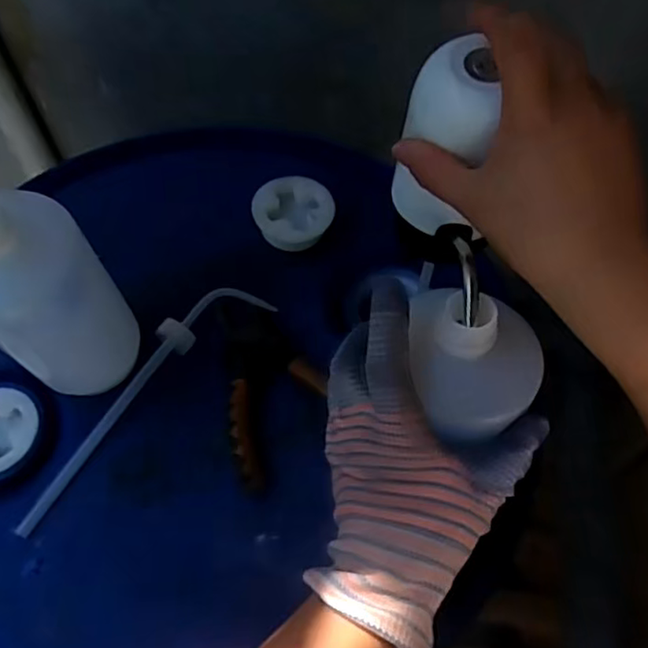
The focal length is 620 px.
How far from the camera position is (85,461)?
48.4cm

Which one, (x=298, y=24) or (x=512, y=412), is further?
(x=298, y=24)

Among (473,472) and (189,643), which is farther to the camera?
(189,643)

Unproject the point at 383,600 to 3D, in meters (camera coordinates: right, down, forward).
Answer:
(0.028, 0.130, 0.293)

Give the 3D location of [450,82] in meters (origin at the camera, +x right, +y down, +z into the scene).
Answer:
(0.064, -0.123, 0.318)

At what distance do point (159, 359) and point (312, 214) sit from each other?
186mm

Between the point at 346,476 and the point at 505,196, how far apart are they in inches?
6.36

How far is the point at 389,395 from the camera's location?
30.7cm

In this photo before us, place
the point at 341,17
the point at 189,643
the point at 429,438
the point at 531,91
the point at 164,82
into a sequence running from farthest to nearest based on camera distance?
the point at 164,82 → the point at 341,17 → the point at 189,643 → the point at 429,438 → the point at 531,91

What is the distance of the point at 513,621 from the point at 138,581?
0.998 m

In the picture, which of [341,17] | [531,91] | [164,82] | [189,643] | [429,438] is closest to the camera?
[531,91]

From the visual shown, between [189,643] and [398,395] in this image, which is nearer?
[398,395]

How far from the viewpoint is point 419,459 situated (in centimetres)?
30.6

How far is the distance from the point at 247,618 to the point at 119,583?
10.3 centimetres

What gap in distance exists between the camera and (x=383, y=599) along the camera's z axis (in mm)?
293

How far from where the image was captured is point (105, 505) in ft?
1.559

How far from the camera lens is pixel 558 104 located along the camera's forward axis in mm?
285

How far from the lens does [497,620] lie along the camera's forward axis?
4.022 feet

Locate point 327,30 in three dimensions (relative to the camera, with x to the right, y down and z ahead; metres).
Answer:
(0.007, -0.491, 1.045)

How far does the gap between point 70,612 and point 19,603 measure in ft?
0.127

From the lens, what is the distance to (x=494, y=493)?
31.0 cm

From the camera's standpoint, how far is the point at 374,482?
12.37 inches

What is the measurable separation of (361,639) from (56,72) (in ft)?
3.933
